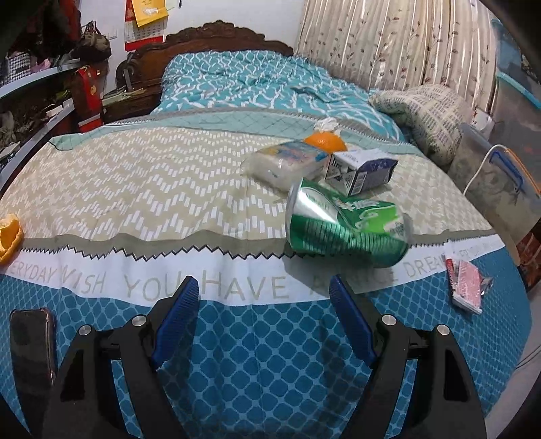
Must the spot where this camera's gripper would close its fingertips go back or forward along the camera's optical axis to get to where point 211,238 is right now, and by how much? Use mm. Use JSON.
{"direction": "forward", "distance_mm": 34}

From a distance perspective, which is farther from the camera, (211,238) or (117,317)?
(211,238)

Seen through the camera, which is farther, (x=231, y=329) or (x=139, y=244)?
(x=139, y=244)

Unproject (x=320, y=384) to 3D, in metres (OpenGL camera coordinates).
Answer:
(0.037, -0.103, -0.104)

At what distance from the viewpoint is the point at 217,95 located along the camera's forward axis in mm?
667

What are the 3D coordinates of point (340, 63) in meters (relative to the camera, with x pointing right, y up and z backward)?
(0.684, 1.479, -1.346)

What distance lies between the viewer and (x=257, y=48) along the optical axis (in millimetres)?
1512

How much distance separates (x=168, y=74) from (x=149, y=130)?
1.37m

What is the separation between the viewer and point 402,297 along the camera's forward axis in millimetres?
154

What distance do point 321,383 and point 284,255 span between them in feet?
0.35

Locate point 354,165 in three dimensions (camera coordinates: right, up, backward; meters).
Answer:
(0.108, 0.074, -0.226)

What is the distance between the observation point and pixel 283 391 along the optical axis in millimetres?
100

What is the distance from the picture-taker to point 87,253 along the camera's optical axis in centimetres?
14.1

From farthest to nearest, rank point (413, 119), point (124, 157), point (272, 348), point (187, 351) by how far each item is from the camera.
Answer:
point (413, 119), point (124, 157), point (272, 348), point (187, 351)

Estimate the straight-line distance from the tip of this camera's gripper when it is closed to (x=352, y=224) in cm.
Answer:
7.2

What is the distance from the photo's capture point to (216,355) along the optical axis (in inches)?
4.17

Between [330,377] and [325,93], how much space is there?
1.18 m

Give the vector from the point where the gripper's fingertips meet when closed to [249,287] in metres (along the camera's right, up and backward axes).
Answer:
(-0.011, -0.011, -0.020)

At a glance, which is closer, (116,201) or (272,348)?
(272,348)

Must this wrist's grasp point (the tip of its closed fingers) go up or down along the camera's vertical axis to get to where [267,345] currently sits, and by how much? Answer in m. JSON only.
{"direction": "down", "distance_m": 0.043}

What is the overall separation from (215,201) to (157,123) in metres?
0.32

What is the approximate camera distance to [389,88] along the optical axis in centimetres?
110.3

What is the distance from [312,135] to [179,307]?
32.9 cm

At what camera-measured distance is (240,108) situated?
0.46 metres

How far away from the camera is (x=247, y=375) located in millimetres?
105

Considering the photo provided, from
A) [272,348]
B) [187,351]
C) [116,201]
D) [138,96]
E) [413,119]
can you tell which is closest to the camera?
[187,351]
